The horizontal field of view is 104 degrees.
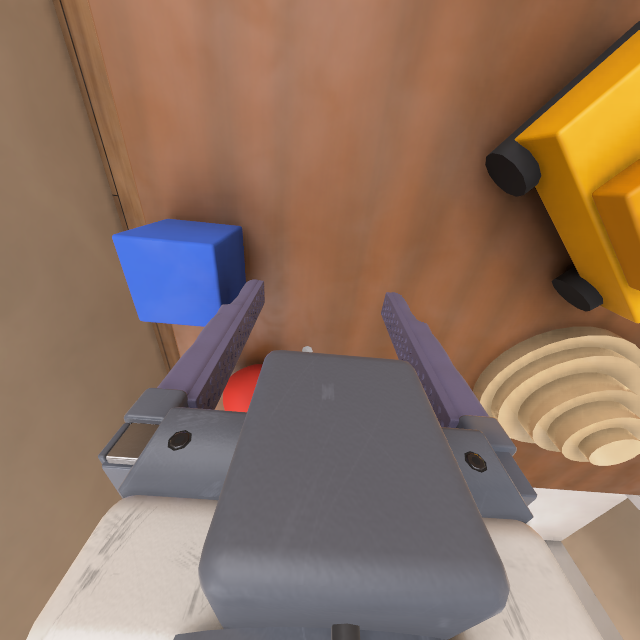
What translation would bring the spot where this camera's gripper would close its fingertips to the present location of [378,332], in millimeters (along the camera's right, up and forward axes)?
(51, -27, 57)

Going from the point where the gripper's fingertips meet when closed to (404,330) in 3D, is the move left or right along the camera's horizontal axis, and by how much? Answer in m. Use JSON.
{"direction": "right", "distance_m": 0.040}

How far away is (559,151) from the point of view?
0.113 metres

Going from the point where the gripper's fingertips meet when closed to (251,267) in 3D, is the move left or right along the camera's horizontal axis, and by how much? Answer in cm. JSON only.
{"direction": "left", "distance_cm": 5.7}

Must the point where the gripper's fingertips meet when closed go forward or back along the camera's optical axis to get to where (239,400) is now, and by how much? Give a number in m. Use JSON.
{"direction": "forward", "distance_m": 0.035}

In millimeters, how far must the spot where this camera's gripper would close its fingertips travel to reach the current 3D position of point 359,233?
56

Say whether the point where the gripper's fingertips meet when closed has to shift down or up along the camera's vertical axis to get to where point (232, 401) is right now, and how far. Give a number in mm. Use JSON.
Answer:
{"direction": "down", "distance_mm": 83}

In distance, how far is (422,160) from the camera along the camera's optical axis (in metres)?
0.157

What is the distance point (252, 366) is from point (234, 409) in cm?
4.1

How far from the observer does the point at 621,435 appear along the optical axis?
0.611ft

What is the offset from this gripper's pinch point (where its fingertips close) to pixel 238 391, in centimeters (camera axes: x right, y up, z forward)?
(-7.2, -7.6, 3.9)

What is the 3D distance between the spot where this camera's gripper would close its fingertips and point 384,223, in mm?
70

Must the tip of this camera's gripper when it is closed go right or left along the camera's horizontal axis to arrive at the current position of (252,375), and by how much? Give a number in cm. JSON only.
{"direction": "left", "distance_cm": 6.3}

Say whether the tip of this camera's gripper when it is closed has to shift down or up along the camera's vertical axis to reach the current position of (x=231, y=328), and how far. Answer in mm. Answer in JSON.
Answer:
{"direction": "down", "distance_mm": 19}

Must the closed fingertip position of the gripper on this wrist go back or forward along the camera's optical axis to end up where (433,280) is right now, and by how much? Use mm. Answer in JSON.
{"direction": "forward", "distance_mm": 30}

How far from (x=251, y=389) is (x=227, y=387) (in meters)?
0.025

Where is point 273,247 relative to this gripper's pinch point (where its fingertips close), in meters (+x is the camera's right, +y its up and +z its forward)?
(-0.038, 0.040, 0.019)

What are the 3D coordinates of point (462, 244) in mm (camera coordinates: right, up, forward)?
(106, 56, 183)

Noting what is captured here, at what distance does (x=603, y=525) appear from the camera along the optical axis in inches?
36.28

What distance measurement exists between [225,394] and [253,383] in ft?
0.088
